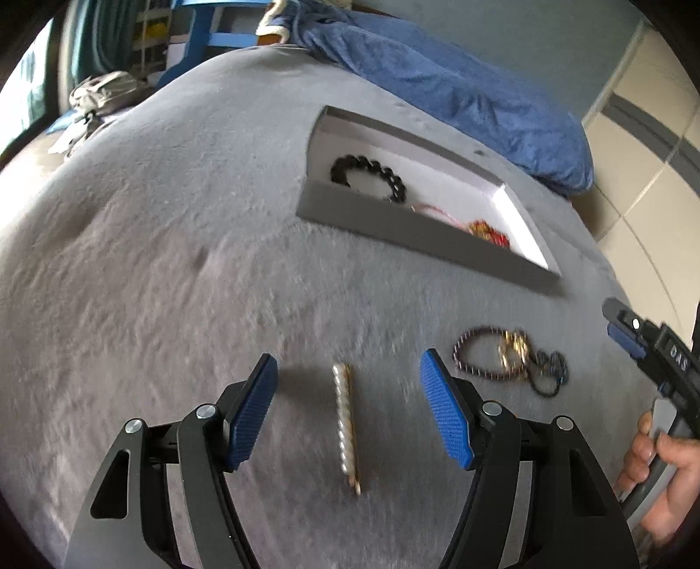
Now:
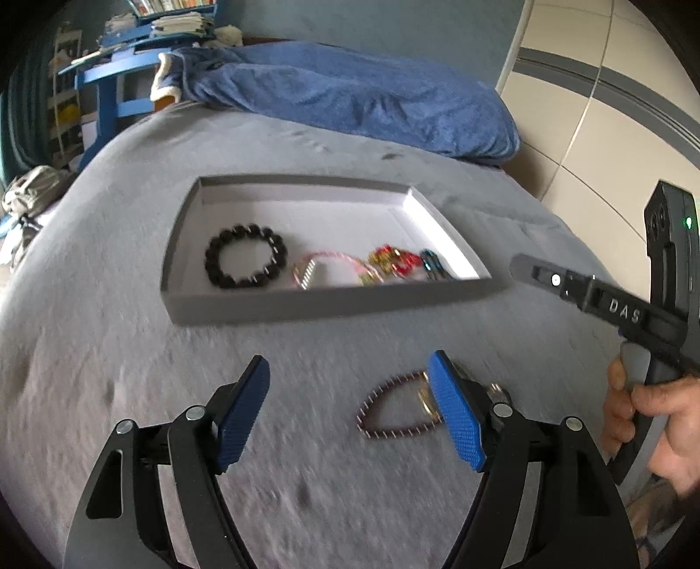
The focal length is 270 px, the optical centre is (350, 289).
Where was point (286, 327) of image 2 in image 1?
[403, 253]
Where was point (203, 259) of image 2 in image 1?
[329, 172]
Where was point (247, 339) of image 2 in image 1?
[367, 250]
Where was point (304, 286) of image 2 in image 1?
hidden
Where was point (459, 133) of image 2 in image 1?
[540, 154]
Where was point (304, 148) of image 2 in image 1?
[407, 119]
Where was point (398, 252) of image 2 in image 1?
[492, 229]
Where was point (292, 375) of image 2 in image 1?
[405, 293]
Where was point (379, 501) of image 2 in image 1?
hidden
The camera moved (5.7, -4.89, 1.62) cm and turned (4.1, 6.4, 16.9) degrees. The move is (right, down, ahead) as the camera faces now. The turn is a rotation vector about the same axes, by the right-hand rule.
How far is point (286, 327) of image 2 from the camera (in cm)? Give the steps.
Same point in image 1: (403, 253)
Lens distortion: small
Without the rotation = (403, 253) rotated by (-4.1, -6.4, -16.9) degrees = (363, 263)
Parallax in x = 363 - 286 = 77 px
Pixels from centre = 363 - 350 = 13 px
Depth = (focal length × move right - pixels from centre × move ahead) / parallax = (270 × 5.7 - 13 × 1.62) / 77 = (1539 - 21.06) / 77 = 1517.94 / 77 = 19.7 cm
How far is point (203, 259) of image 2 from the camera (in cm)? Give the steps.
Same point in image 1: (329, 172)
Lens distortion: too large to triangulate
Estimated depth ≈ 21.7 cm
